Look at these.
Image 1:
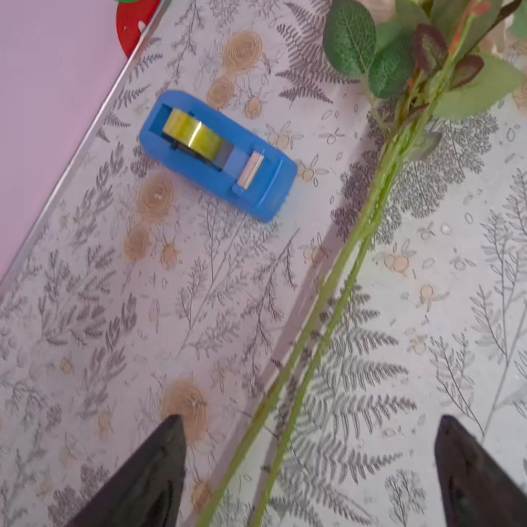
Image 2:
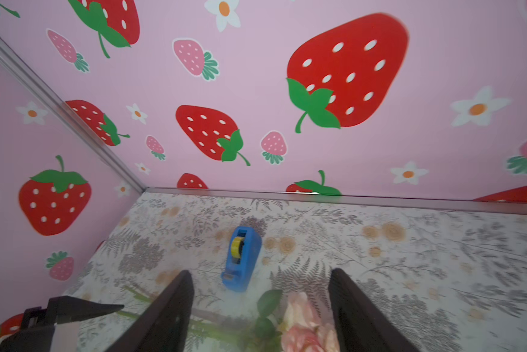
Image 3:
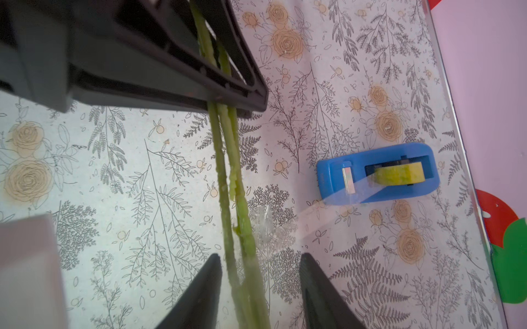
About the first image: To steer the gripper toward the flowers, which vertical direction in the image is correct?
up
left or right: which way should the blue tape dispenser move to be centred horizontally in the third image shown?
left
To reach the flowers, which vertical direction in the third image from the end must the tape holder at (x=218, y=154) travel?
up
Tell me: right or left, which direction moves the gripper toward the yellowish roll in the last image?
right
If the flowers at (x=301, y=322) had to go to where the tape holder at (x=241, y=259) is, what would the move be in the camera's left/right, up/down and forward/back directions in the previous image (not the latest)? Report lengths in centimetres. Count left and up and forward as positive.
[10.2, 2.9, 13.5]
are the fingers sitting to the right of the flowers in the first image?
no
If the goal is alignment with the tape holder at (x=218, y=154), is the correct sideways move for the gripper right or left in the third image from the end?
left
